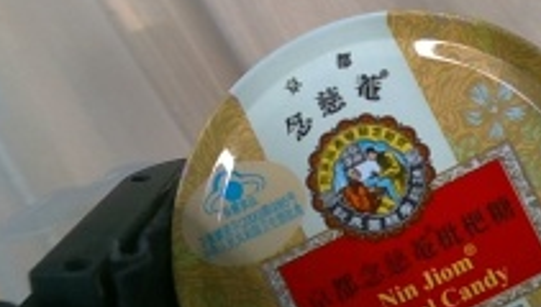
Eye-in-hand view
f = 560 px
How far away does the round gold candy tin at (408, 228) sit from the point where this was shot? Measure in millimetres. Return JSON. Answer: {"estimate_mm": 74}
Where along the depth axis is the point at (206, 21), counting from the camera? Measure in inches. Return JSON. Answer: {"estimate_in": 7.5}
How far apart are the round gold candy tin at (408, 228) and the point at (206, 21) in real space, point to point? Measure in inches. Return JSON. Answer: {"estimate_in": 5.3}
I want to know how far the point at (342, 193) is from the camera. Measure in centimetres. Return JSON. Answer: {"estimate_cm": 7.6}
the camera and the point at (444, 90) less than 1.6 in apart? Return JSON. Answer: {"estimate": false}
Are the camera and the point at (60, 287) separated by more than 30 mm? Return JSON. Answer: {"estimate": true}
